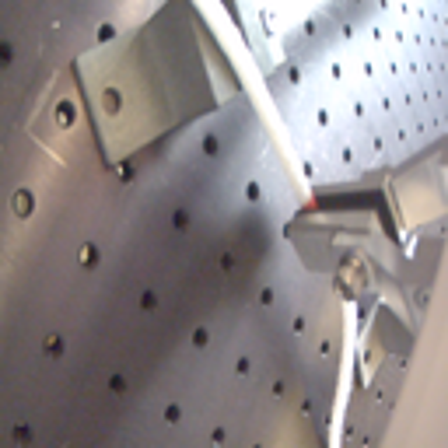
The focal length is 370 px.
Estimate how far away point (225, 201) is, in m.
0.138
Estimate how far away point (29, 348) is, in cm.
9.7
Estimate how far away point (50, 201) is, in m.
0.100
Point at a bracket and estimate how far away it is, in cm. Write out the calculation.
Position in the image: (131, 92)
Opposite edges: (90, 113), (199, 50)
Size in the image = √((199 - 90)² + (113 - 50)²) = 126 px
True size ≈ 3.6 cm
Depth = focal length · true size / size in the image = 370 · 3.6 / 126 = 10.6 cm
